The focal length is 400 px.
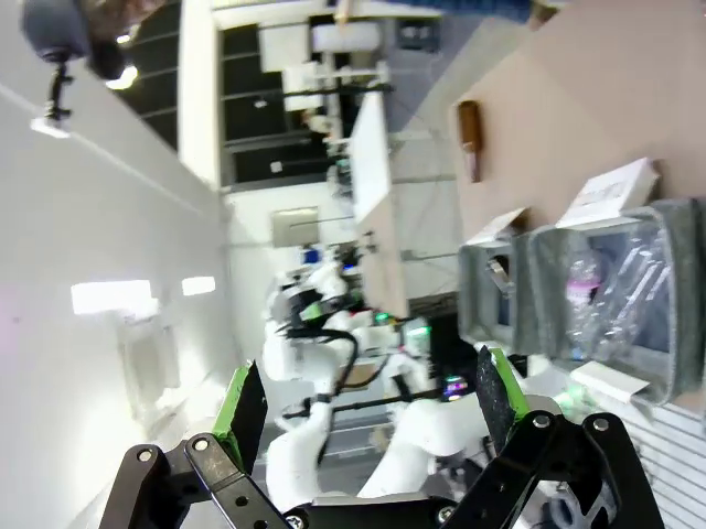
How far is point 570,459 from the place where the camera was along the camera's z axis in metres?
0.09

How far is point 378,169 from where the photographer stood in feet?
6.70

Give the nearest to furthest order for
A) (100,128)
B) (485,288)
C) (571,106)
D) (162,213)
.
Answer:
(571,106) → (485,288) → (100,128) → (162,213)

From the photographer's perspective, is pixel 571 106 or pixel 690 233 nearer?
pixel 690 233

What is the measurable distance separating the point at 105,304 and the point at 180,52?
4.47 meters

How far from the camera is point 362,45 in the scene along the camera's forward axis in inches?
159.90

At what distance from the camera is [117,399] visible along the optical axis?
2.10 metres

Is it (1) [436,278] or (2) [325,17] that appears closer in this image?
(1) [436,278]

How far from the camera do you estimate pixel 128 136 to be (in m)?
2.83

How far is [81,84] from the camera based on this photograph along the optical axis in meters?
2.04

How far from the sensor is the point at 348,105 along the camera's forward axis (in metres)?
5.09

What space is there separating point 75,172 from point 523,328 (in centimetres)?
252.5

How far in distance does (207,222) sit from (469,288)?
184.85 inches

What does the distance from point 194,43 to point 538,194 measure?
19.696ft

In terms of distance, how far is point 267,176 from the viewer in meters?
5.70

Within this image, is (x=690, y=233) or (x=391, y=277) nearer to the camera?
(x=690, y=233)

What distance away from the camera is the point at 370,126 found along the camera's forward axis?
82.30 inches

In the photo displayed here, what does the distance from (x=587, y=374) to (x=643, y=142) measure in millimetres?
324

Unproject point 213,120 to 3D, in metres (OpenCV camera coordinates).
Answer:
(-1.977, -2.137, 5.203)

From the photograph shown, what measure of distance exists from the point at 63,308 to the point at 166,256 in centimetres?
170.9

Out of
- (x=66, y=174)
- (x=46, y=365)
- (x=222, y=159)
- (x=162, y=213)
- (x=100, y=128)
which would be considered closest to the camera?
(x=46, y=365)

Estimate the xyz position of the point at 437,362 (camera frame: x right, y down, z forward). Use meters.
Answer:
(0.431, 0.464, 2.013)

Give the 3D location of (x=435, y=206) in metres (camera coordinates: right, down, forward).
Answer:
(0.620, -0.495, 2.996)
